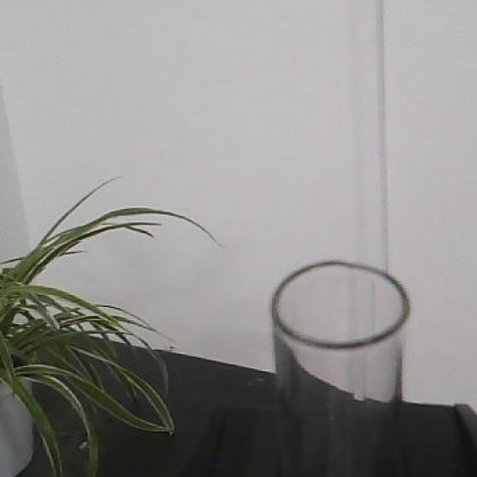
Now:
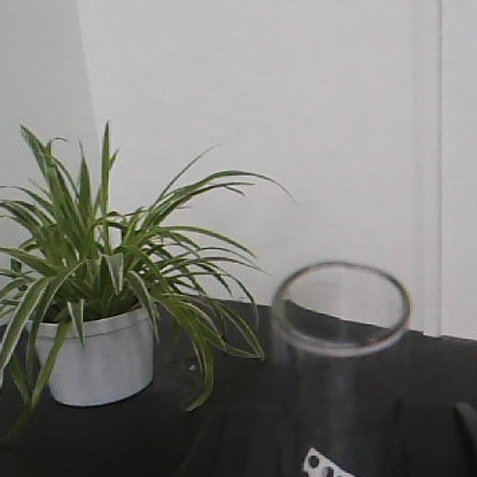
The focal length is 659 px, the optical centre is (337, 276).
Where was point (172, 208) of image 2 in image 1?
[55, 254]
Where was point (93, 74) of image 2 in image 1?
[4, 92]
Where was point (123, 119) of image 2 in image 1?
[38, 143]
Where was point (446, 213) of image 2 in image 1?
[393, 257]
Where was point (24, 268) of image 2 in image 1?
out of view
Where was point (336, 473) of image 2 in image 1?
moved
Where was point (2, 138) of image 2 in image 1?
out of view
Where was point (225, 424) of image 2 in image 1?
on the gripper
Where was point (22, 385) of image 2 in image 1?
out of view
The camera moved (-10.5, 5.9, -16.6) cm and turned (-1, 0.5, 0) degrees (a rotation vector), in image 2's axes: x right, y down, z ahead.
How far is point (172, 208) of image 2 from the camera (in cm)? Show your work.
Same point in image 1: (55, 254)
Lens distortion: small
Without the rotation = (55, 254) rotated by (1, -0.5, 0) degrees = (48, 242)
Disparity in x = 48 − 172 = -124 px
Pixels from centre = 48 − 337 = -289 px
Depth = (focal length × move right − pixels from centre × move ahead) ÷ disparity = (659 × (-10.5) − (-289) × (-16.6)) ÷ (-124) = (-6919.5 − 4797.4) ÷ (-124) = -11716.9 ÷ (-124) = 94.5 cm
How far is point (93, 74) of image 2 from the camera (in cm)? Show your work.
Same point in image 1: (4, 92)
Lens distortion: small
Without the rotation = (4, 92) rotated by (1, -0.5, 0) degrees = (-5, 79)
Disparity in x = -5 − 93 = -98 px
Pixels from centre = -5 − 337 = -342 px
Depth = (focal length × move right − pixels from centre × move ahead) ÷ disparity = (659 × (-10.5) − (-342) × (-16.6)) ÷ (-98) = (-6919.5 − 5677.2) ÷ (-98) = -12596.7 ÷ (-98) = 128.5 cm
